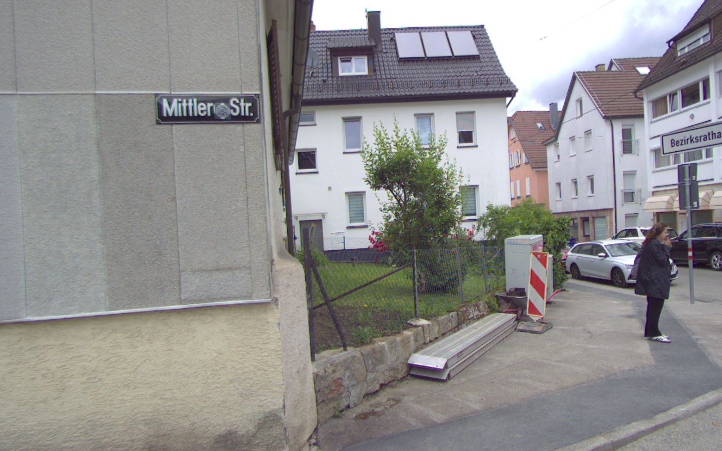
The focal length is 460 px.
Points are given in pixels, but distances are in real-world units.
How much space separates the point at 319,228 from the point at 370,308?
1321 cm

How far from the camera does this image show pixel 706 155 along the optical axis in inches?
861

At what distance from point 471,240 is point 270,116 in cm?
1323

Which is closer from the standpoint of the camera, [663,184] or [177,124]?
[177,124]

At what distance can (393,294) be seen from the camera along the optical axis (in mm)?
7447

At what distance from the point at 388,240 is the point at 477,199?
11.7 metres

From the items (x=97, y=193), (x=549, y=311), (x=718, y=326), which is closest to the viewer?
(x=97, y=193)

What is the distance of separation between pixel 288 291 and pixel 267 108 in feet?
6.25

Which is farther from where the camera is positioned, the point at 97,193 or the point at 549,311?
the point at 549,311

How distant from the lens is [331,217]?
18898 millimetres

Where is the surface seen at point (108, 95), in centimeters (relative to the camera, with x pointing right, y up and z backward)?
(-148, 73, -273)

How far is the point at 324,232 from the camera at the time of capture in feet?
62.0

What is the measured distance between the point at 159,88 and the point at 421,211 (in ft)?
18.5

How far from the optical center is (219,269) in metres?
2.81

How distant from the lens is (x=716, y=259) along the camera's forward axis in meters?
17.1

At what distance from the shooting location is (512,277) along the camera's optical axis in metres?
8.65

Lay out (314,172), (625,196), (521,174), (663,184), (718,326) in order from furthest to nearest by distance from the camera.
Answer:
(521,174) → (625,196) → (663,184) → (314,172) → (718,326)

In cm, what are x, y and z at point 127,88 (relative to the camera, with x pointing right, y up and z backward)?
(-137, 78, -275)

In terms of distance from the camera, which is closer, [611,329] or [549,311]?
[611,329]

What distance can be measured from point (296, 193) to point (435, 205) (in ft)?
36.9

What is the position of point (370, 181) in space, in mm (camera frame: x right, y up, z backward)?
(165, 696, -7534)

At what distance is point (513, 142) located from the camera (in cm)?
4756

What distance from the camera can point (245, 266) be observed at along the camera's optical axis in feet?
9.31
